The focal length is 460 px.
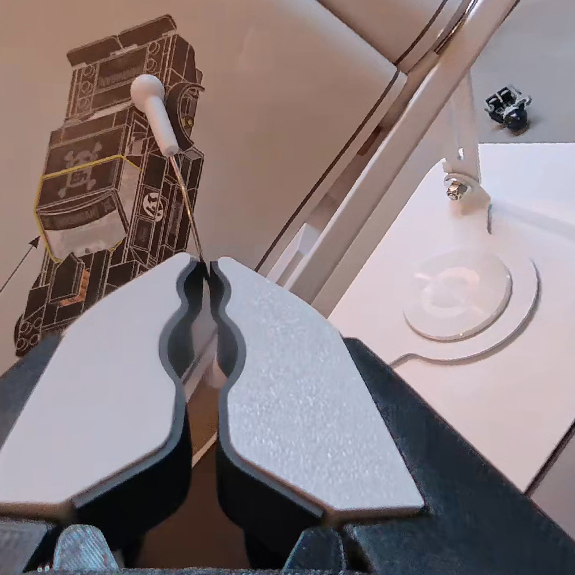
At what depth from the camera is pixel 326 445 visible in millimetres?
74

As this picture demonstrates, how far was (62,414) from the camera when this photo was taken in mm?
70

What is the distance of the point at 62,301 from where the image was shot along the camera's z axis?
0.126 metres

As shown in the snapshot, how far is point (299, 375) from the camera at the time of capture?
87 millimetres

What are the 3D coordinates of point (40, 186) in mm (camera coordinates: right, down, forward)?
(-72, -29, 122)

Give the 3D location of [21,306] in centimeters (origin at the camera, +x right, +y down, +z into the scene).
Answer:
(-8.1, 0.6, 12.6)

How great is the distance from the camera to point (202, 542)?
33.3cm

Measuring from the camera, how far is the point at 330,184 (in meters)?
0.152

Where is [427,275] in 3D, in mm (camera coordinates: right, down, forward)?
(87, -8, 320)

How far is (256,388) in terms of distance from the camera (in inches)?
3.24

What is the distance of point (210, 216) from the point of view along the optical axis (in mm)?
140

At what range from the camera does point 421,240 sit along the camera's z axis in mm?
342
